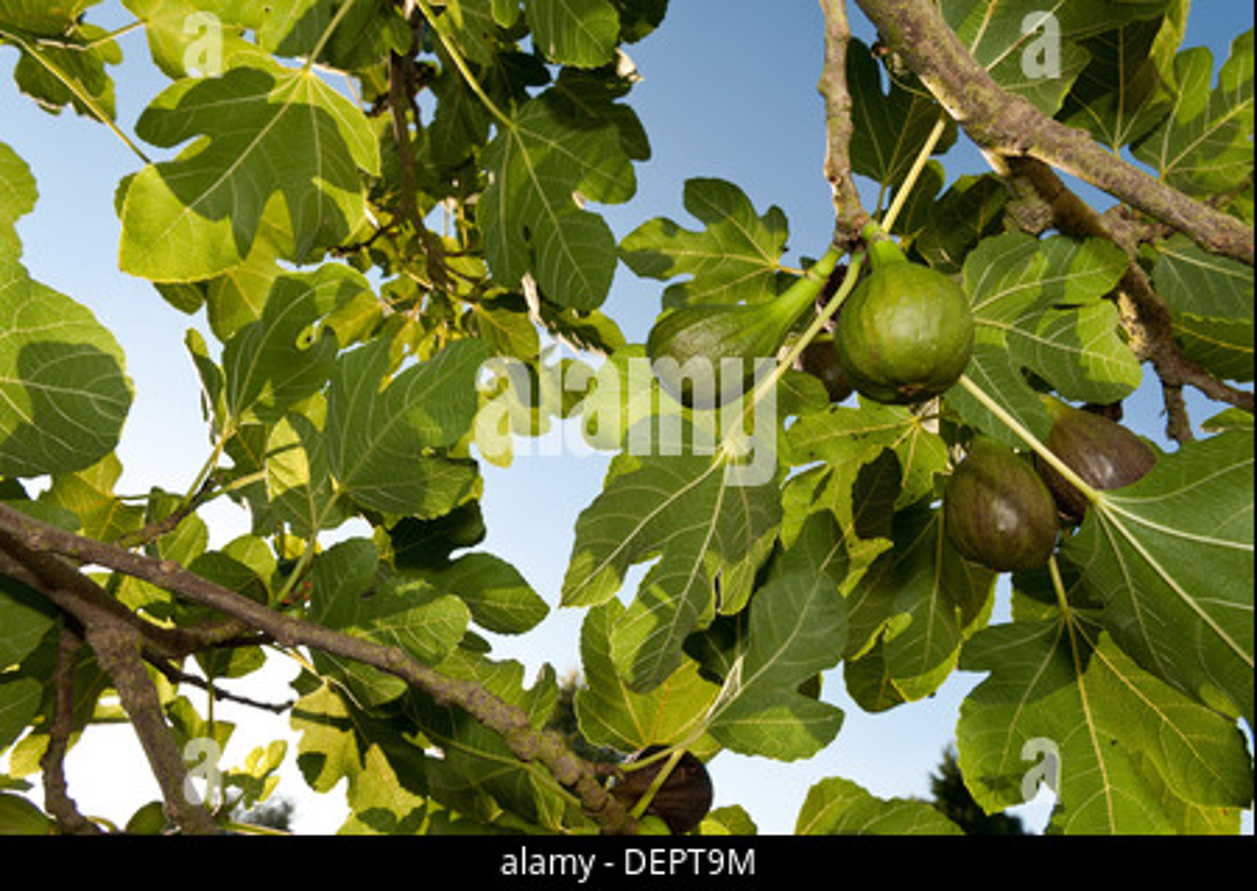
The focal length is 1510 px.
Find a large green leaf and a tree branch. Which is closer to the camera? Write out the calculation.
Large green leaf: at (247, 171), depth ≈ 92.4 cm
Tree branch: at (149, 722), depth ≈ 72.3 cm
Comparison: 72.3 < 92.4
Answer: tree branch
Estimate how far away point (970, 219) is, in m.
0.936
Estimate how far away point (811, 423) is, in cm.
90.3
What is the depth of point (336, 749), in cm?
95.4
